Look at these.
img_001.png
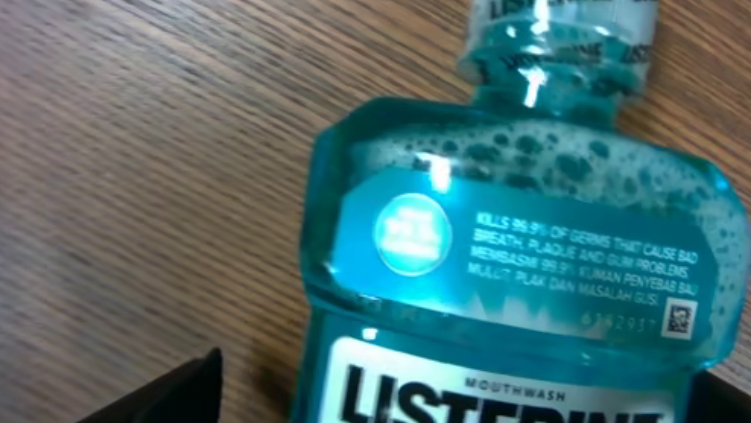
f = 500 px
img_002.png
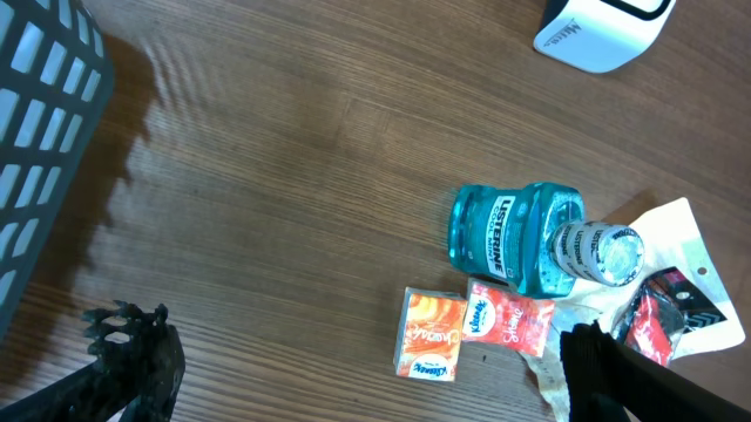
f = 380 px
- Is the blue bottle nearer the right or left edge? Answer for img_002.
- right
